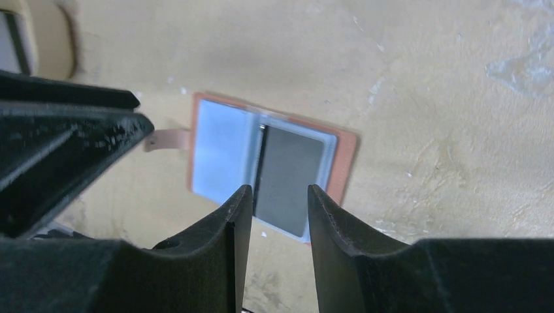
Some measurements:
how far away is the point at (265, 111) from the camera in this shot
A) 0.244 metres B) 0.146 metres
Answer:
A
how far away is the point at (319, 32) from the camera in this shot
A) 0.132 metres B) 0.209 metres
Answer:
B
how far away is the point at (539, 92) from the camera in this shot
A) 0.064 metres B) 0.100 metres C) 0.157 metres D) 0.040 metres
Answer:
C
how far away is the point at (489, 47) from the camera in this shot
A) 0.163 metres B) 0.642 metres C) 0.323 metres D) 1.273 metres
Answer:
A
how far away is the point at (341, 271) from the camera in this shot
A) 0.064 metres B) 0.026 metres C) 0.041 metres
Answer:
A
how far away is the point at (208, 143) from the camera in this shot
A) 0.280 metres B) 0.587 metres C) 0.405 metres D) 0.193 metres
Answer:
A
